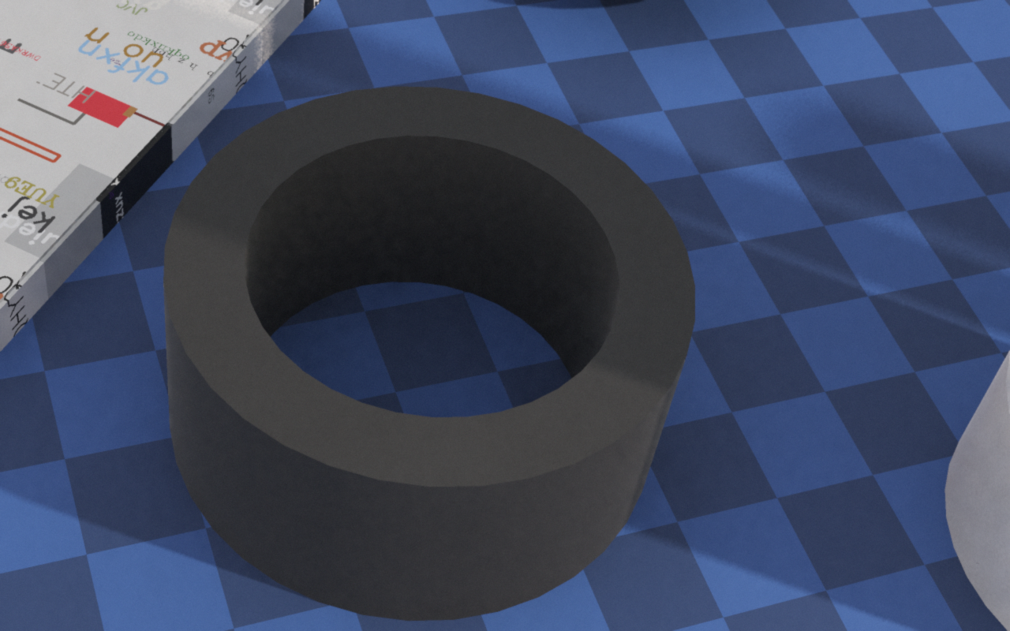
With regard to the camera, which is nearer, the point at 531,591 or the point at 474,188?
the point at 531,591

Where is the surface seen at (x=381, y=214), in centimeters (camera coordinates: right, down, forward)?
(-2.8, -2.3, 38.2)

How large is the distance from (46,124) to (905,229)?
0.709 feet

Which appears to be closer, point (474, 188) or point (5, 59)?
point (474, 188)

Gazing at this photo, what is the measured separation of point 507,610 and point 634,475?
0.038m

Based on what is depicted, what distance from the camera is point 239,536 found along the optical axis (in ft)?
1.123

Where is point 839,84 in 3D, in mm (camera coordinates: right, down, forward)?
(93, -64, 469)

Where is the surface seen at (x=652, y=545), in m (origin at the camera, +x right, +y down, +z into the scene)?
(0.032, 0.049, 0.362)

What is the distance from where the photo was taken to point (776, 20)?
1.586 feet

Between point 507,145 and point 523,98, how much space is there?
3.34 inches

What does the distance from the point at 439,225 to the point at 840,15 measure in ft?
0.544

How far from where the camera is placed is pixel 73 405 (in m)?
0.367

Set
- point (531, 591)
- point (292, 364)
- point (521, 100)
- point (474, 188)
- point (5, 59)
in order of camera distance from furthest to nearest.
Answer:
1. point (521, 100)
2. point (5, 59)
3. point (474, 188)
4. point (531, 591)
5. point (292, 364)

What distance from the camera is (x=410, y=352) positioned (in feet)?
1.272

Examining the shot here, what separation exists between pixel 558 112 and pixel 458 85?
0.091 ft

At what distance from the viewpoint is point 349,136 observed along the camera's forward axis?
362mm

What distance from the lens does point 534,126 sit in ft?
1.219

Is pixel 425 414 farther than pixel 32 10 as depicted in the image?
No

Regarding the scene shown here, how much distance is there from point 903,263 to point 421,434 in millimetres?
166

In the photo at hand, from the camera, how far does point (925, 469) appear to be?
1.261ft

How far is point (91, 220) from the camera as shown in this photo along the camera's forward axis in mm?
389

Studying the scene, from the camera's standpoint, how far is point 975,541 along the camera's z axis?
1.186 feet

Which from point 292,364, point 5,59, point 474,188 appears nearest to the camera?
point 292,364
